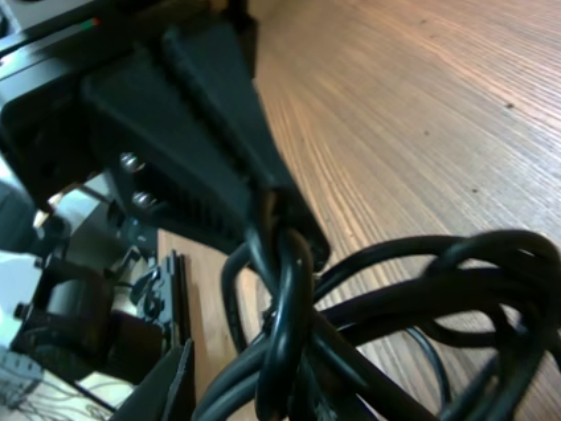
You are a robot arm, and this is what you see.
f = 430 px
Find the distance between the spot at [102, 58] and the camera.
About 4.3 in
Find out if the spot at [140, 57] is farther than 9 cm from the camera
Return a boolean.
True
